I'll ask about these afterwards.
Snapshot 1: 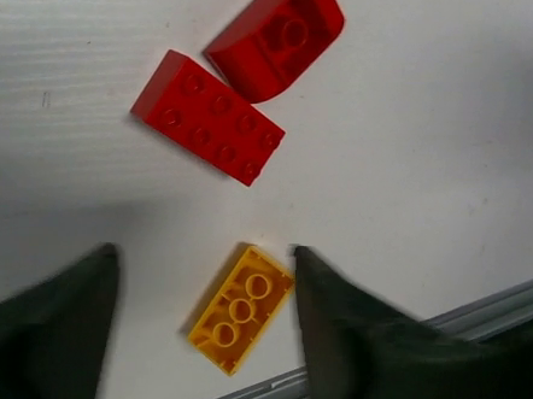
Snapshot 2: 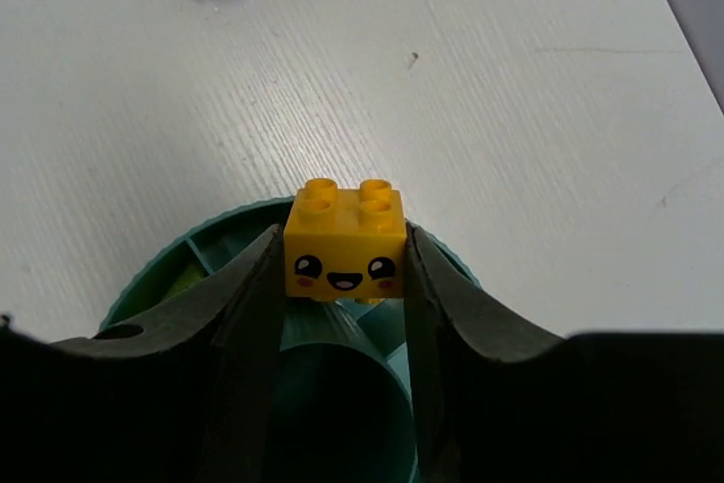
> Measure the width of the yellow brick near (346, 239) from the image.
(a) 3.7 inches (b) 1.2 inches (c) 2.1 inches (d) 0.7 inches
b
